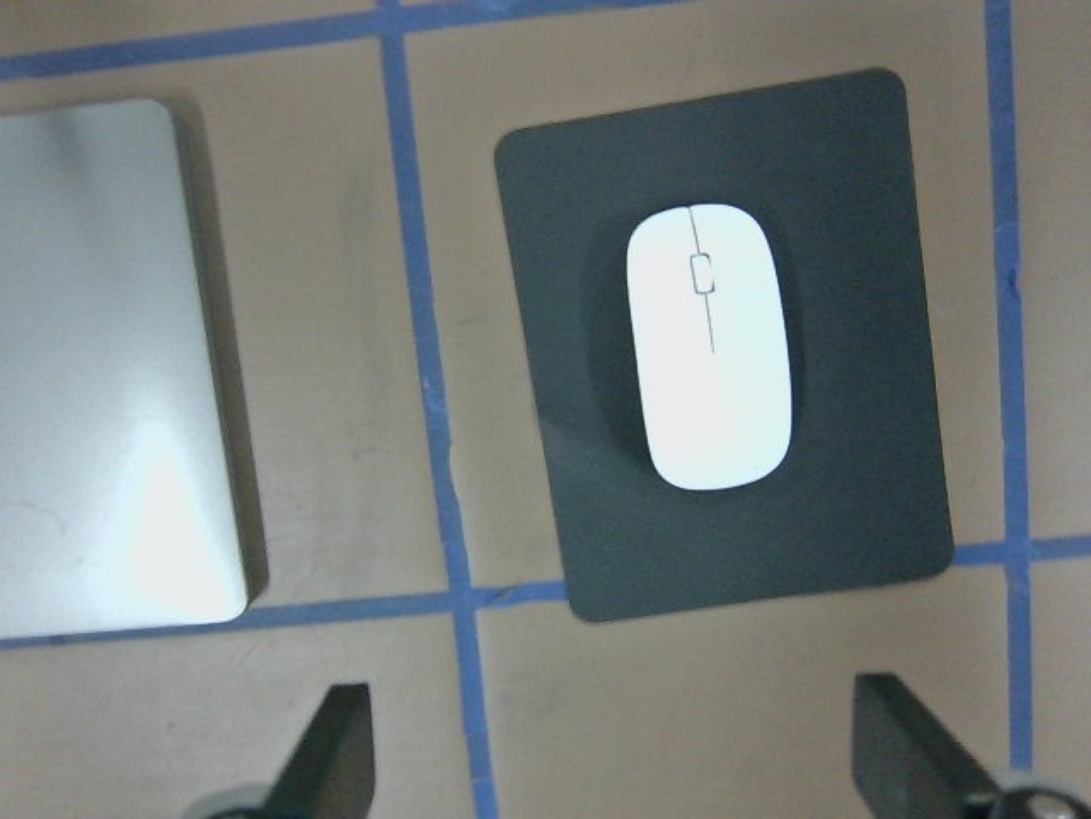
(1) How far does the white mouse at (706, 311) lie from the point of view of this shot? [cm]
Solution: 30.2 cm from the camera.
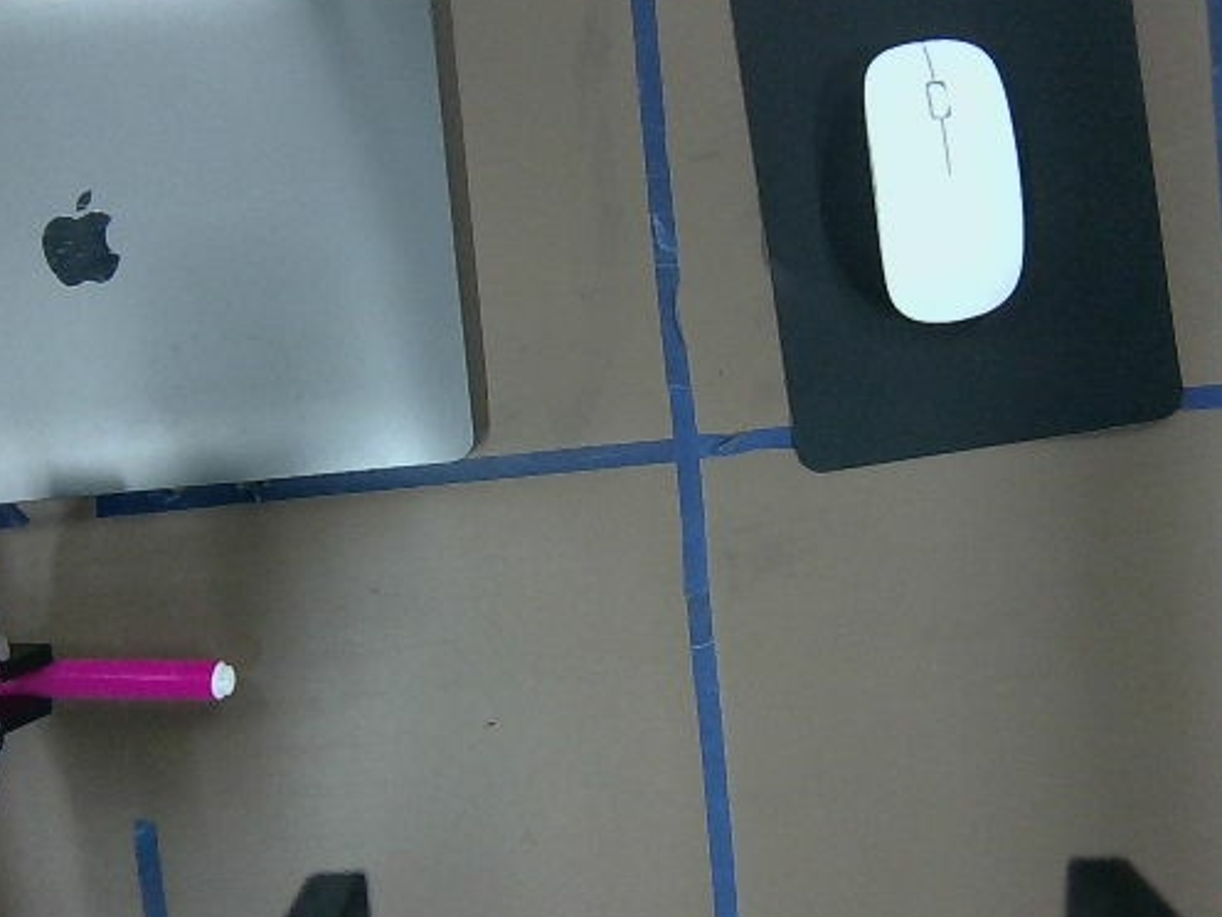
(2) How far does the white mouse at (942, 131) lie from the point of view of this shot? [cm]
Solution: 45.4 cm from the camera.
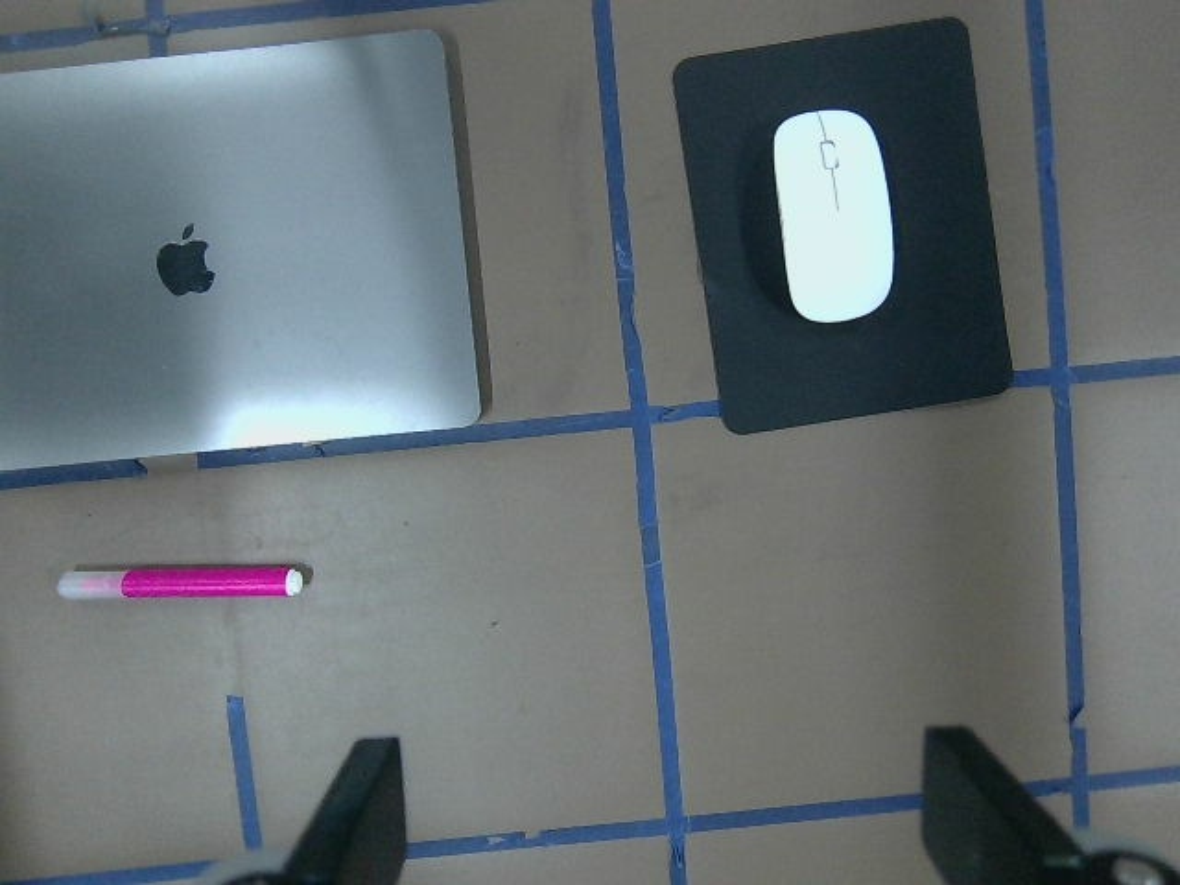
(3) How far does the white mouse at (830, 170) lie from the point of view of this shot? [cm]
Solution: 45.3 cm from the camera.
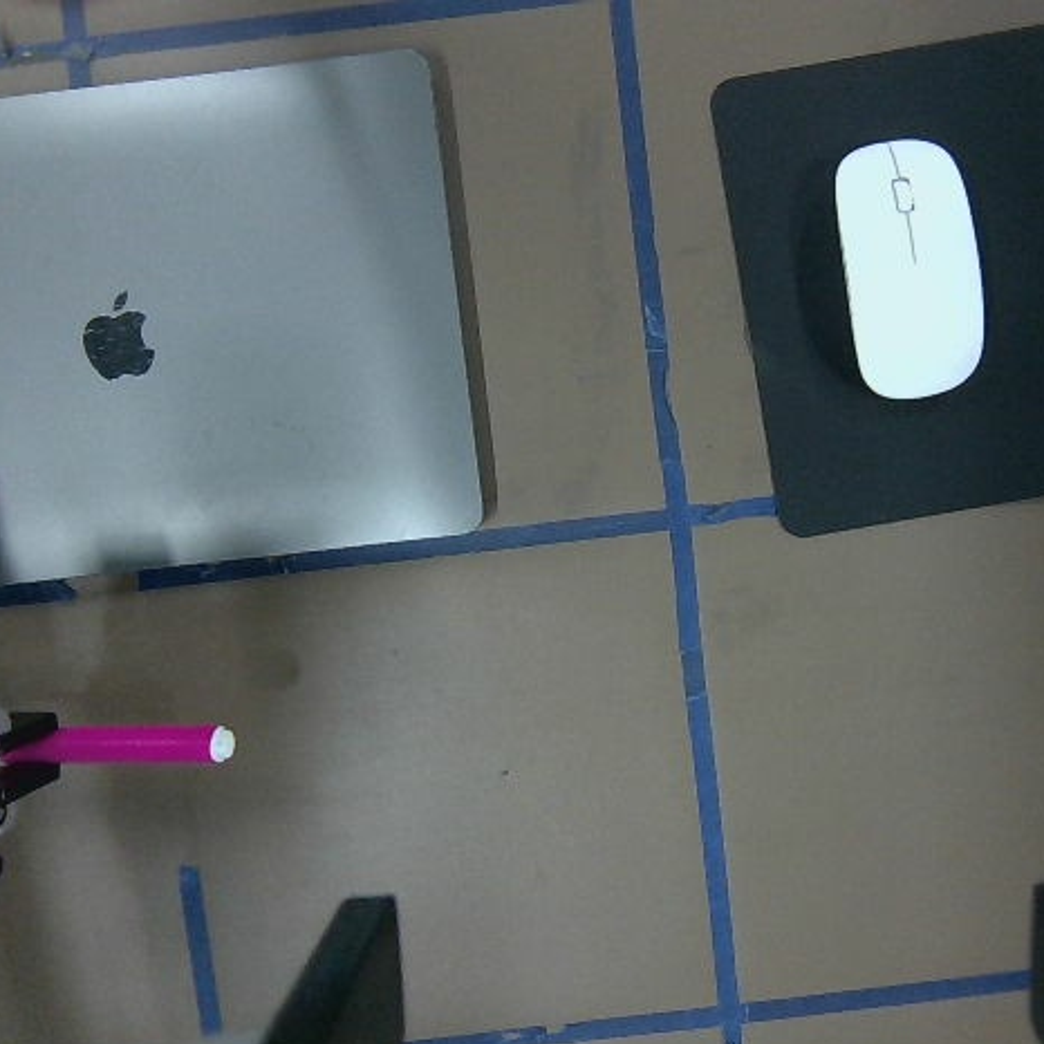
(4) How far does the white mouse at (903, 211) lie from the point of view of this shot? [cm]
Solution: 45.1 cm from the camera.
